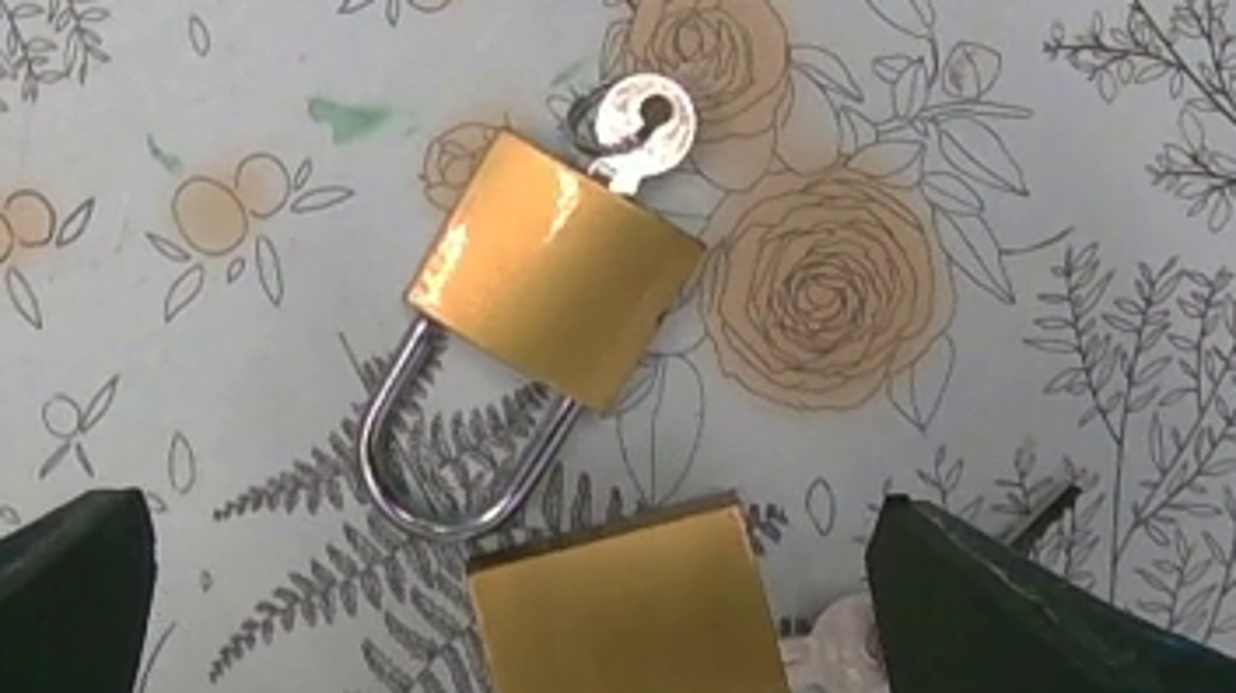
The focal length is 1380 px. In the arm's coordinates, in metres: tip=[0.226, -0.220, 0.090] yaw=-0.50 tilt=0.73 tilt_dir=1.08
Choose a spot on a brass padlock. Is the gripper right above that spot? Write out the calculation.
Brass padlock: pixel (547, 271)
Spot straight below the gripper: (525, 406)
Error right in the image ≈ 0.003 m
Error up in the image ≈ 0.023 m
Image right, in the arm's axes = (cos(yaw), sin(yaw)) = (cos(-0.50), sin(-0.50)) = (0.878, -0.479)
Image up, in the arm's axes = (-sin(yaw), cos(yaw)) = (0.479, 0.878)
Move = error right * image right + error up * image up = 0.003 * (0.878, -0.479) + 0.023 * (0.479, 0.878) = (0.014, 0.019) m
New position = tip + move = (0.226, -0.220) + (0.014, 0.019) = (0.240, -0.201) m
Distance to move = sqrt(0.014^2 + 0.019^2) = 0.024 m
Lined up (within 0.02 m)? 0.024 >= 0.02, so no
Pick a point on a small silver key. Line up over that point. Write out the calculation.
Small silver key: pixel (635, 124)
Spot straight below the gripper: (525, 406)
Error right in the image ≈ 0.016 m
Error up in the image ≈ 0.045 m
Image right, in the arm's axes = (cos(yaw), sin(yaw)) = (cos(-0.50), sin(-0.50)) = (0.878, -0.479)
Image up, in the arm's axes = (-sin(yaw), cos(yaw)) = (0.479, 0.878)
Move = error right * image right + error up * image up = 0.016 * (0.878, -0.479) + 0.045 * (0.479, 0.878) = (0.036, 0.032) m
New position = tip + move = (0.226, -0.220) + (0.036, 0.032) = (0.262, -0.188) m
Distance to move = sqrt(0.036^2 + 0.032^2) = 0.048 m
Lined up before moving (within 0.02 m)? 0.048 >= 0.02, so no
